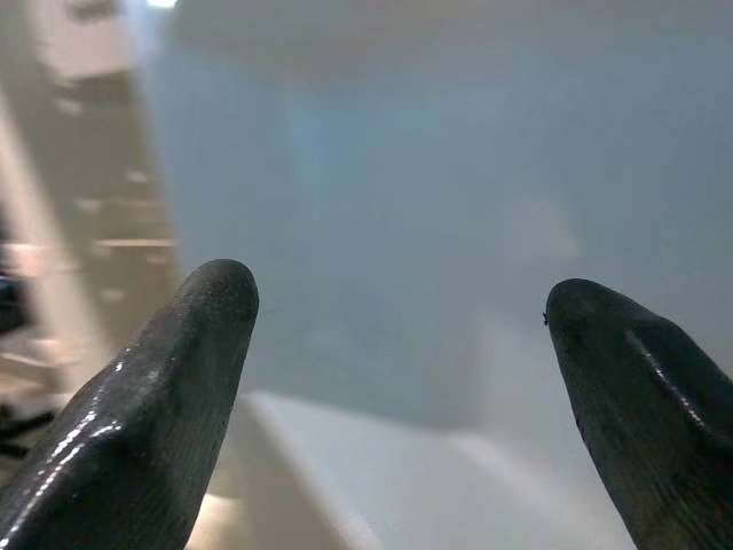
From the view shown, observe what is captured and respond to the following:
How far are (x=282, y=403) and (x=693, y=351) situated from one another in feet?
0.713

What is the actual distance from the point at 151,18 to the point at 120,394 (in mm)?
235

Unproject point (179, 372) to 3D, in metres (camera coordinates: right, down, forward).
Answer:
(-0.025, 0.014, 0.062)

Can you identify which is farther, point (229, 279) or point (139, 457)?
point (229, 279)

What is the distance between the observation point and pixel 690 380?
6.3 centimetres

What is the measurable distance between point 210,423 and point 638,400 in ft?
0.214

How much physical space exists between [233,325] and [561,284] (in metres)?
0.066

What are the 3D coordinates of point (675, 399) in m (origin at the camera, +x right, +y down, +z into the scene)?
(0.042, 0.017, 0.061)

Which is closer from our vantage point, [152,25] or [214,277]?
[214,277]

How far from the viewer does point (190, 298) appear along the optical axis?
0.252 ft

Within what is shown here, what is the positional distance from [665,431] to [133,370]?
0.239ft

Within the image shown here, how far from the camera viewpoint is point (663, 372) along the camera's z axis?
64 millimetres

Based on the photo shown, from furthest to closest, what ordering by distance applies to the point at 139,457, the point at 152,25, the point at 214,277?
the point at 152,25, the point at 214,277, the point at 139,457

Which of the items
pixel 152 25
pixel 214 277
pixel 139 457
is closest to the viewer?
pixel 139 457

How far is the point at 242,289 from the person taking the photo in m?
0.090

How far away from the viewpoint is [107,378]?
0.061m

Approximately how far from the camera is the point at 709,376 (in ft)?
0.209

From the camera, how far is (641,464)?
0.224 feet

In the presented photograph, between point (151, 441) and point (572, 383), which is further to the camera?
point (572, 383)

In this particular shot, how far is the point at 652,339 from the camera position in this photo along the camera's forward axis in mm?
70

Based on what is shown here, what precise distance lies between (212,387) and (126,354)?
1.4cm

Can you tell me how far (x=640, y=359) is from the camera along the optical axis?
0.068 metres

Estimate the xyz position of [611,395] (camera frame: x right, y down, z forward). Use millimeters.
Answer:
(40, 20, 74)
